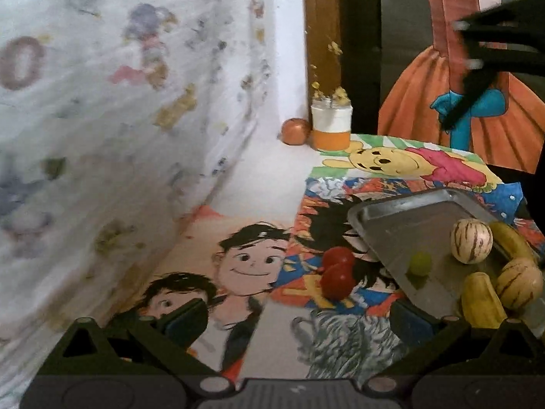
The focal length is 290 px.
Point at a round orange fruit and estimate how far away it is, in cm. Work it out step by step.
Position in the image: (295, 131)
Edge pixels: (280, 130), (309, 133)
Apparent span = √((309 − 280)² + (133 − 130)²) = 29 px
True span ≈ 6.4 cm
Distance from the camera = focal length × true span / apparent span = 290 × 6.4 / 29 = 64.0 cm
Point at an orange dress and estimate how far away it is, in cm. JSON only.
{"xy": [508, 119], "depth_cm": 66.8}
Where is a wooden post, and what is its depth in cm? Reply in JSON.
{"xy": [323, 22], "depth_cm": 50.5}
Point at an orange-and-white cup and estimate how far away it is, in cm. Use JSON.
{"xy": [331, 127], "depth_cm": 54.1}
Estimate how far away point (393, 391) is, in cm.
5.5
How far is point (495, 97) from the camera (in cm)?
64.5
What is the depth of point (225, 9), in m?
0.303
